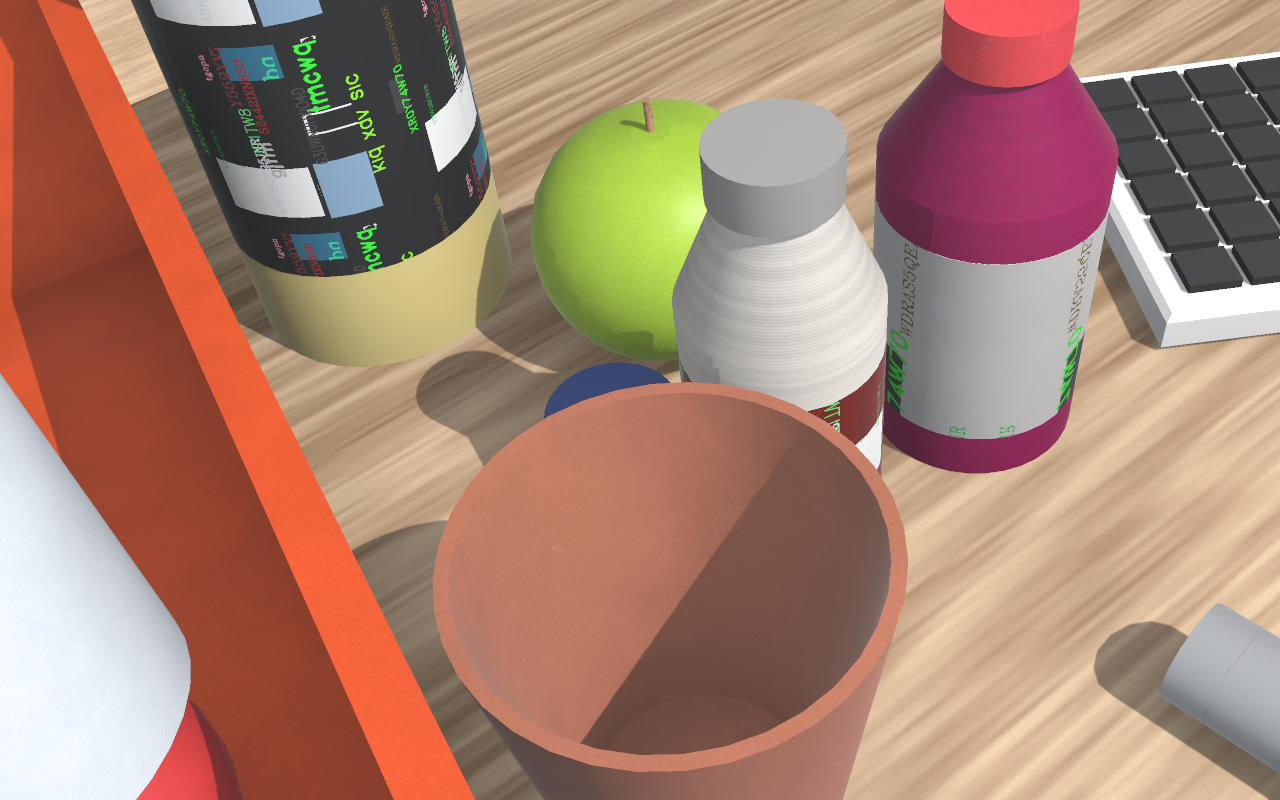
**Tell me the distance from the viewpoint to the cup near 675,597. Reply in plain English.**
I'd say 30.7 cm.

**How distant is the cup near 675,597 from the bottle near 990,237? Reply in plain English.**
Somewhere around 11.4 cm.

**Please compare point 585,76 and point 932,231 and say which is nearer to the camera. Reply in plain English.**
Point 932,231.

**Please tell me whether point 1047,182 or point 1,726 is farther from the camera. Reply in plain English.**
Point 1047,182 is the more distant one.

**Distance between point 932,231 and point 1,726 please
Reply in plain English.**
I'd say 22.6 cm.

